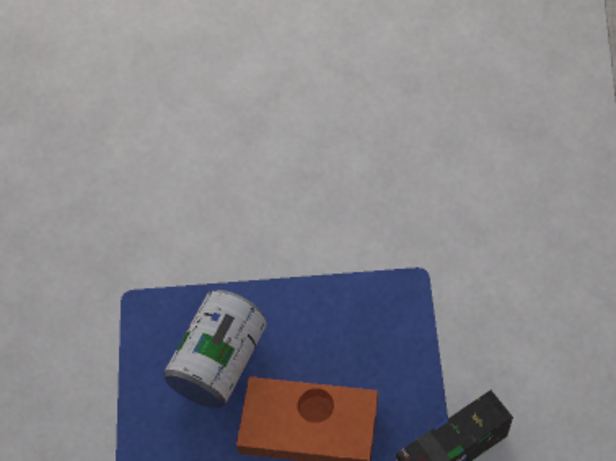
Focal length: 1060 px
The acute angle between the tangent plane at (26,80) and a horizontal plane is 0°.
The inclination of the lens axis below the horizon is 59°.
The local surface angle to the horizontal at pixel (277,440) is 1°.
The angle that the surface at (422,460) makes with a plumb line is 90°.
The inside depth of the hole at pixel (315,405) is 0.022 m.
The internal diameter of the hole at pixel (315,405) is 0.039 m.
